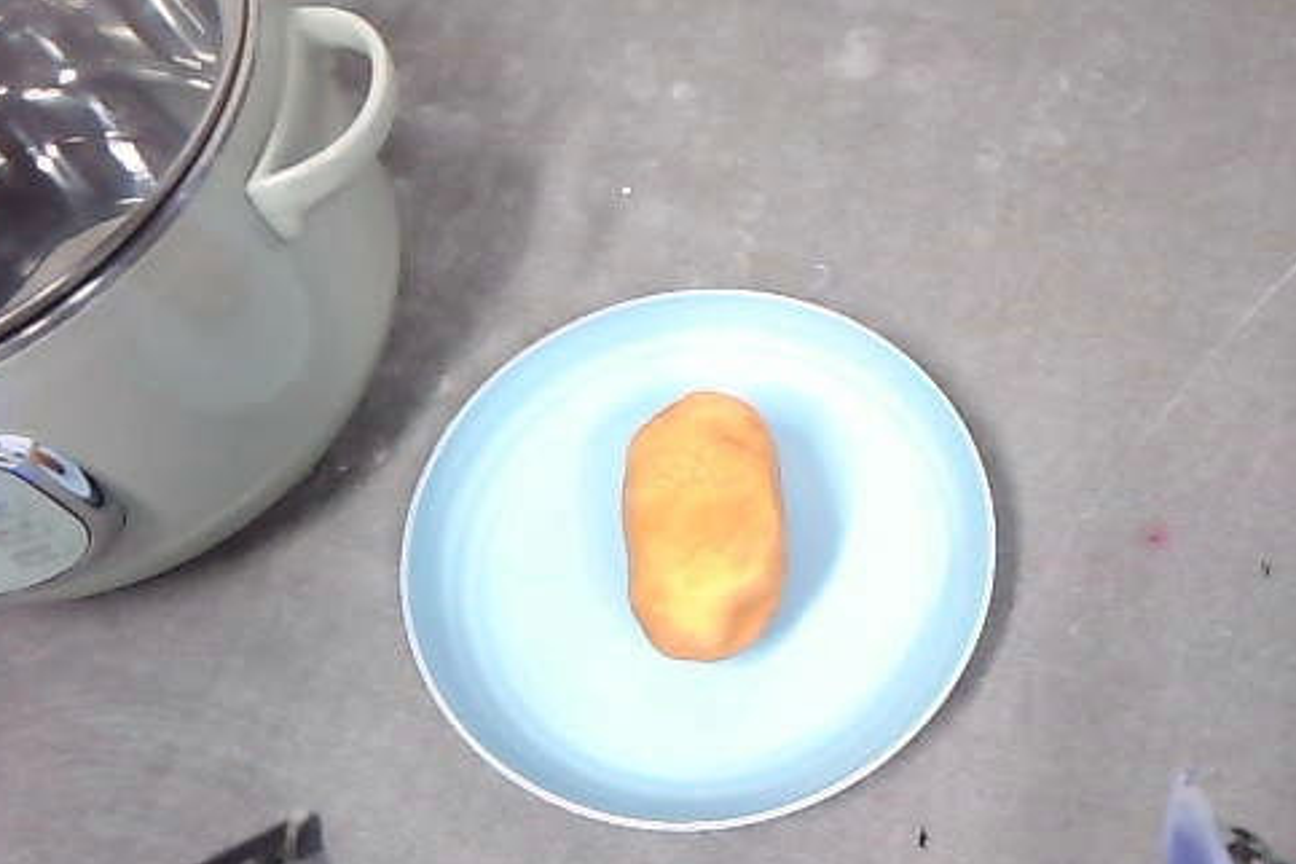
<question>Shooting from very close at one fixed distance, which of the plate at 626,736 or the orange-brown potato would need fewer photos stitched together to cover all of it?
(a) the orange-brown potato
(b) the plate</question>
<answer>(a)</answer>
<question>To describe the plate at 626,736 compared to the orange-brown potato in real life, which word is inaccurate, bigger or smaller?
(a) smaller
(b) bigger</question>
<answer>(a)</answer>
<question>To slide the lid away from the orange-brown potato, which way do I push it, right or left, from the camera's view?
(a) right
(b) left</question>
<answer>(b)</answer>
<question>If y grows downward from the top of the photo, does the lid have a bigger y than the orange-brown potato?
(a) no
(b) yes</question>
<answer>(a)</answer>
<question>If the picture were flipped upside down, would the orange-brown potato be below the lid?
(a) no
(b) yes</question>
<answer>(a)</answer>
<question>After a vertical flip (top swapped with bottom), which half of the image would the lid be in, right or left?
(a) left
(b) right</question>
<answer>(a)</answer>
